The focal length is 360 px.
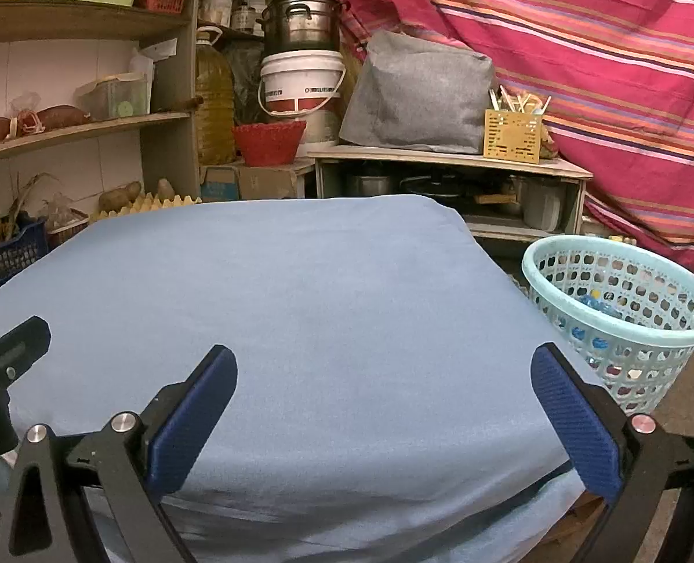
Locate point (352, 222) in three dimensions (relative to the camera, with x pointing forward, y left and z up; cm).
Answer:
(54.9, -0.8, 9.1)

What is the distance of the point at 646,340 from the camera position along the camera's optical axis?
0.679 feet

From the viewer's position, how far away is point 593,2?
2.384 feet

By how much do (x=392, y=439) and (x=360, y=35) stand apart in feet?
4.564

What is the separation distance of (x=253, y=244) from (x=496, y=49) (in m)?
1.069

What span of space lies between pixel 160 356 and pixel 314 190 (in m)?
0.842

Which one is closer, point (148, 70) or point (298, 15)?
point (148, 70)

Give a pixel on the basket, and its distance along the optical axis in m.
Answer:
(621, 296), 0.396 m

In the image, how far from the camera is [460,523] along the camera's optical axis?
0.201 m

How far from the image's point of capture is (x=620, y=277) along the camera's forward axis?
1.289 feet

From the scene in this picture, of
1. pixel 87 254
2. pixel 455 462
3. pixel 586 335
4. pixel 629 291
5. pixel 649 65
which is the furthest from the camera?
pixel 649 65

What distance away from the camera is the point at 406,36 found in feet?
2.894

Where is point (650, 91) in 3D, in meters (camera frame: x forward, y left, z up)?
(0.780, -1.060, 0.648)

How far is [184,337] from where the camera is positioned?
0.924ft

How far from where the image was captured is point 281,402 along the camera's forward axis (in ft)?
0.709

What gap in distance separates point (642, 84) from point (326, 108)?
1.158 meters

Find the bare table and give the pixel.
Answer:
(276,296)

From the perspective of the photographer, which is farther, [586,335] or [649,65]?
[649,65]

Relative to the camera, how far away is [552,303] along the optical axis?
0.277 m
